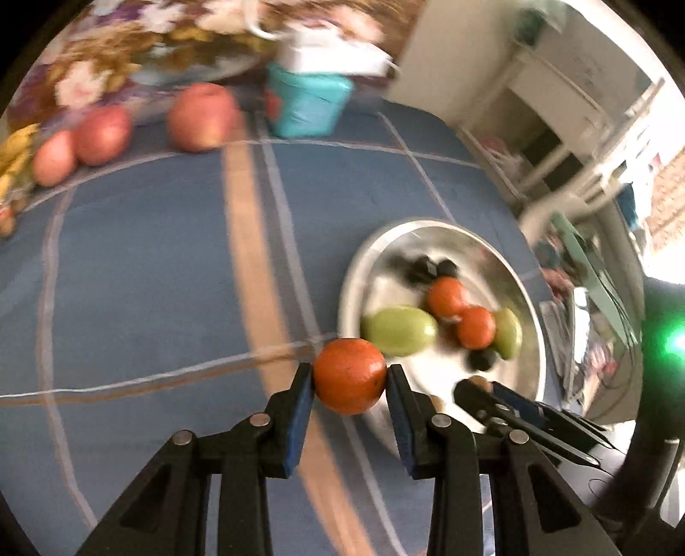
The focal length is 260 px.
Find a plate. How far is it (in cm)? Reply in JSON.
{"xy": [374, 284], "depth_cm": 21.6}
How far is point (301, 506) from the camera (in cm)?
14.2
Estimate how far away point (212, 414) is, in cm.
14.8
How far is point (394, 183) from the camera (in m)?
0.287
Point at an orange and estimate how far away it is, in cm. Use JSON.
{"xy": [350, 371], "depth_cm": 10.4}
